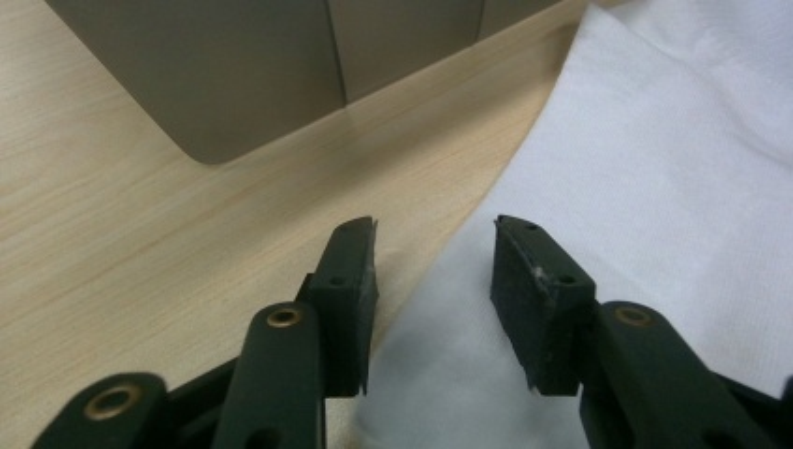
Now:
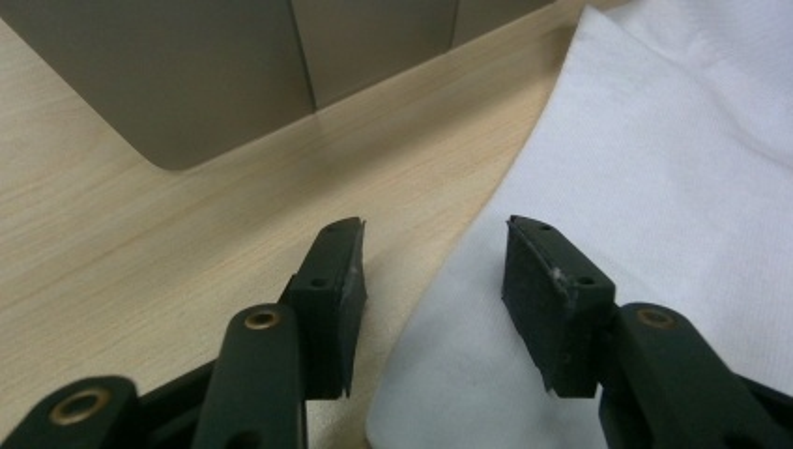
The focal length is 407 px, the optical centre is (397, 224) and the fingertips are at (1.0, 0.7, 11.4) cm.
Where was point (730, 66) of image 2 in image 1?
[739, 64]
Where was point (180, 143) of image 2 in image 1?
[219, 137]
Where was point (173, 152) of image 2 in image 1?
[211, 146]
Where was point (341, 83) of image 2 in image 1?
[371, 77]
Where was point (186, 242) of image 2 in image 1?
[226, 232]
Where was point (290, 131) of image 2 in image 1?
[322, 125]
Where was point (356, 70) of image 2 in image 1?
[385, 64]
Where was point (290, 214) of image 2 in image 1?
[325, 205]
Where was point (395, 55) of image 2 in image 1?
[423, 48]
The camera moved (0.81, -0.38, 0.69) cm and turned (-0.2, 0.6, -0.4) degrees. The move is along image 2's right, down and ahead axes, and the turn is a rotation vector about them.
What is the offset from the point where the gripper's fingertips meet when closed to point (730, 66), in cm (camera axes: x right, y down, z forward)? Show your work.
Match in image 1: (739, 64)
Lens distortion: small
With the camera's turn undone = (739, 64) rotated by (0.2, -0.6, 0.4) degrees = (733, 66)
Shift in x = 733 − 730 = 3 px, too small to triangulate
Depth ≈ 15.7 cm
Right of the camera ≈ 13.0 cm
Down from the camera ≈ -6.1 cm
Offset = (right, down, depth) − fingertips = (13.0, -6.1, 15.7) − (1.0, 0.7, 11.4) = (12.0, -6.8, 4.3) cm
Is that point where the fingertips would close? no
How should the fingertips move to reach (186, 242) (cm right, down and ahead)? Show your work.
Match in image 1: (226, 232)
Lens distortion: small
With the camera's turn undone = (226, 232) rotated by (0.2, -0.6, 0.4) degrees = (221, 229)
Shift in x = 221 − 186 = 35 px
Pixels from centre = 221 − 397 = -176 px
Depth = (focal length × move right − pixels from centre × move ahead) / shift = (407 × 0.81 − (-176) × 0.69) / 35 = (329.67 − (-121.44)) / 35 = 451.11 / 35 = 12.9 cm
Right of the camera = (x − centre x) × depth / focal length = (186 − 397) × 12.9 / 407 = -6.7 cm
Down from the camera = (y − centre y) × depth / focal length = (242 − 224) × 12.9 / 407 = 0.6 cm
Offset = (right, down, depth) − fingertips = (-6.7, 0.6, 12.9) − (1.0, 0.7, 11.4) = (-7.7, -0.1, 1.5) cm
Is that point where the fingertips would close? no
